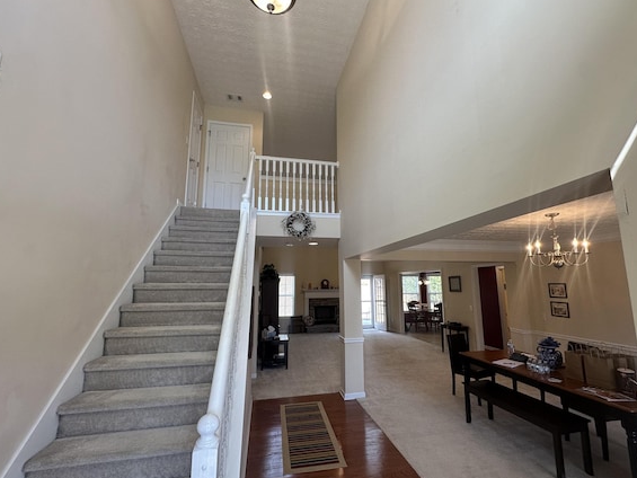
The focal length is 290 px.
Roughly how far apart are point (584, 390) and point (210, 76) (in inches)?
259

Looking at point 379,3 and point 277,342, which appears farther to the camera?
point 277,342

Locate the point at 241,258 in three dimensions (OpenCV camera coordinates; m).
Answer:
(-0.53, 0.14, 2.04)

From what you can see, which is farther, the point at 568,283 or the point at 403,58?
the point at 568,283

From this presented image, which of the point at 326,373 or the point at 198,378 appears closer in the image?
the point at 198,378

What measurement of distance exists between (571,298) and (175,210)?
21.3 ft

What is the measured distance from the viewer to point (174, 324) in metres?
2.57

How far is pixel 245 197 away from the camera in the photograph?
3.13 meters

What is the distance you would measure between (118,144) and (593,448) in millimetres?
5503

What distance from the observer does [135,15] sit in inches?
113

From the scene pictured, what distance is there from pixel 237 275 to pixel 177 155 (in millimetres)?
3174

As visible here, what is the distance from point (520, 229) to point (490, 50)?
2937 mm

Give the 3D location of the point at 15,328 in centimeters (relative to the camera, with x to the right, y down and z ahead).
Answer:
(-152, 45, 150)

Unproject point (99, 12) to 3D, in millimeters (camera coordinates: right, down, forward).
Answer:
(-1642, -1703, 2245)

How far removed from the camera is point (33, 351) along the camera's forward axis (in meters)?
1.62

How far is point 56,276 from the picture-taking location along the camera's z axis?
181 centimetres

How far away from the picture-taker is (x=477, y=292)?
22.4 ft

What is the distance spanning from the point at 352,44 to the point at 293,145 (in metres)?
3.35

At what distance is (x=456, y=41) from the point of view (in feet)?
6.32

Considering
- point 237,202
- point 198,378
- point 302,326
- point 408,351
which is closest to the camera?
point 198,378

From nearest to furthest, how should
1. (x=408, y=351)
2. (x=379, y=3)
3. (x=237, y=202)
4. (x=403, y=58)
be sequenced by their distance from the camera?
(x=403, y=58), (x=379, y=3), (x=237, y=202), (x=408, y=351)

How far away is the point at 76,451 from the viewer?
1.60 metres

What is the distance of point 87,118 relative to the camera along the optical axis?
211 cm
